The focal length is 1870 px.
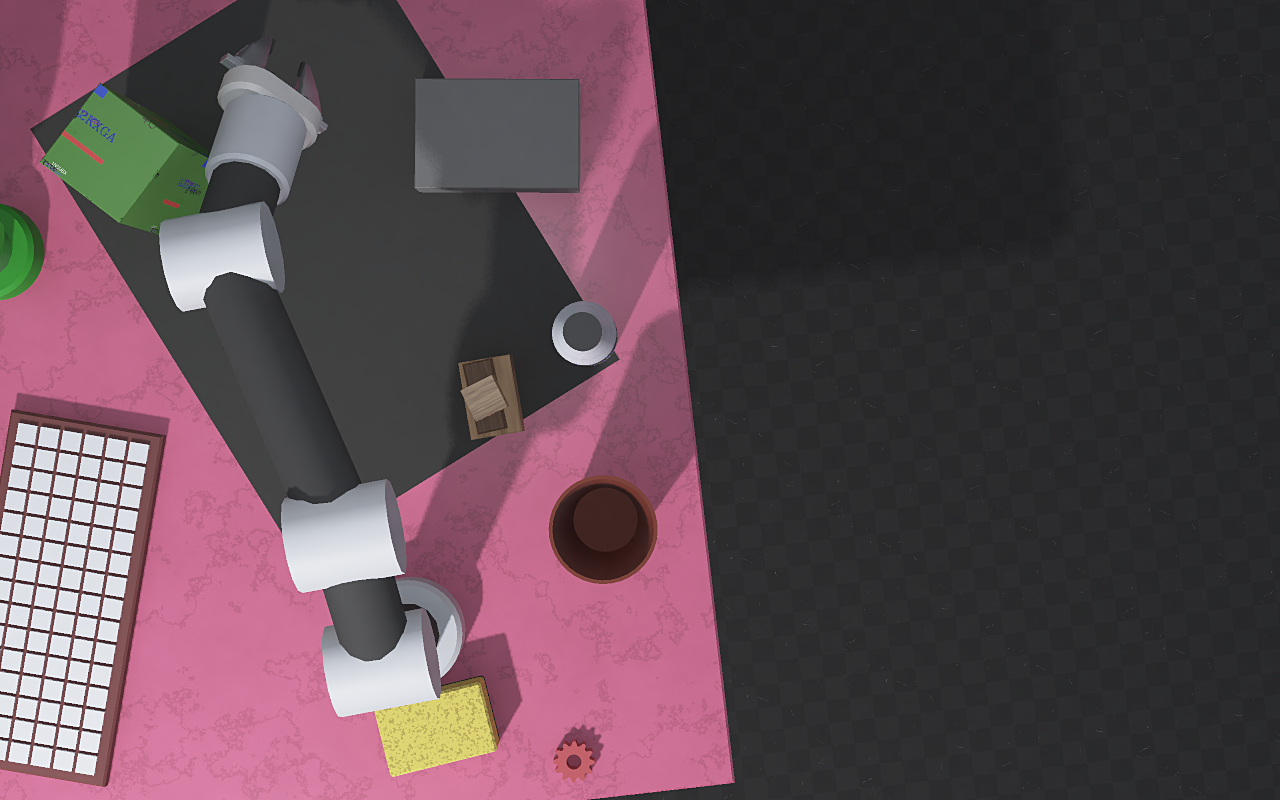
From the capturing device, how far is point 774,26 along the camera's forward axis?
2.201 m

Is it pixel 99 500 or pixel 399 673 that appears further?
pixel 99 500

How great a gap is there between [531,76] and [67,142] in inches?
15.56

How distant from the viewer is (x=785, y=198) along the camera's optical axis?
7.230 feet

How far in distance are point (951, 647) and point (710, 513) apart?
0.327 metres

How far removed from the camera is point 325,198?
5.188ft

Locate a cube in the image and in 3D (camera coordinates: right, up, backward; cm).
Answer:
[484, 398], at (-12.5, 0.1, -149.9)

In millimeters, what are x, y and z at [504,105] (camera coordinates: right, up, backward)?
(-112, 243, -1543)

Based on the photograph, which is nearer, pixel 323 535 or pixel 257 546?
pixel 323 535

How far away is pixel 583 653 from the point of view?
1.586 m

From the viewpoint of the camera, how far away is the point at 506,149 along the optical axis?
1.544 metres

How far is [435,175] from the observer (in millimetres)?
1544

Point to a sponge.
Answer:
(439, 728)

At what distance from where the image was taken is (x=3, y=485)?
1.570m

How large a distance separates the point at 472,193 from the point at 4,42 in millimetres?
416

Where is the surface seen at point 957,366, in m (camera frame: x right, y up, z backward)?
(0.375, 0.040, -2.206)

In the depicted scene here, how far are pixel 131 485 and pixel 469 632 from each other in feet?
1.017

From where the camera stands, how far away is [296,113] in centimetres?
144.1

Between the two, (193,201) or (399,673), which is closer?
(399,673)
